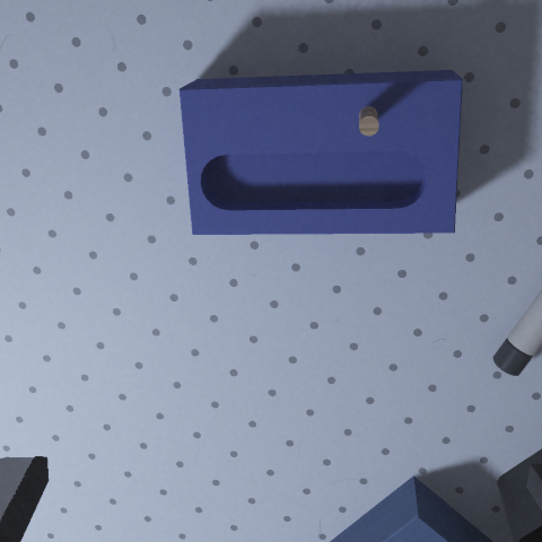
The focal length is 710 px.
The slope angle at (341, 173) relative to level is 0°.
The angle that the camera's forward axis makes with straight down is 23°.
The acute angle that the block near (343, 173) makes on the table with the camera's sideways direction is 3°.
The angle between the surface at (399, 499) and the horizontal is 90°.
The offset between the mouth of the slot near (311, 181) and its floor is 1 centimetre.
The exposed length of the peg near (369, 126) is 2 centimetres.
